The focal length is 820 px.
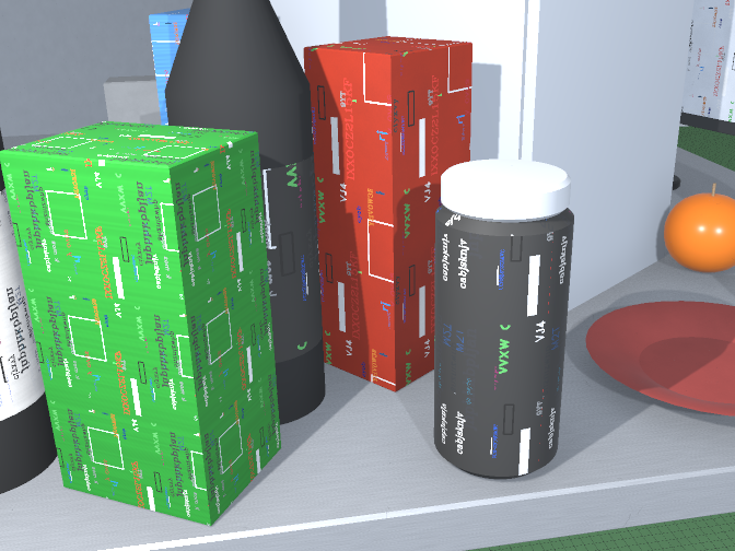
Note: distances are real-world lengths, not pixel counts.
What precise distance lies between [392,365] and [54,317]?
200 mm

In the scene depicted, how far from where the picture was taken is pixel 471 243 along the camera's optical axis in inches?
14.58

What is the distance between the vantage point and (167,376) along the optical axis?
366 millimetres

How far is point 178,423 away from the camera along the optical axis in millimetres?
374

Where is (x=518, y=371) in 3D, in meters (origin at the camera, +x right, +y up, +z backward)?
(0.072, -0.045, -0.389)

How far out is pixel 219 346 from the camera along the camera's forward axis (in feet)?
1.236

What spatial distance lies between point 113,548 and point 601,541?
1.489 metres

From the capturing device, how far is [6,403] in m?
0.409

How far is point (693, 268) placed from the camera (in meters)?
0.659

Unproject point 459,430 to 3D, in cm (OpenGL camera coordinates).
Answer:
(4.6, -7.8, -41.0)

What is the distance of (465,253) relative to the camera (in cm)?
37.4

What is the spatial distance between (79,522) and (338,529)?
12.4cm

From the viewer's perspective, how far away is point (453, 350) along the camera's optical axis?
398mm

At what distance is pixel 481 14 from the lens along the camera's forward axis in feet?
1.690

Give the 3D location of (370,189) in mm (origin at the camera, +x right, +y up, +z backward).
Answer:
(2, 49, -466)

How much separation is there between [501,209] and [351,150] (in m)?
0.132
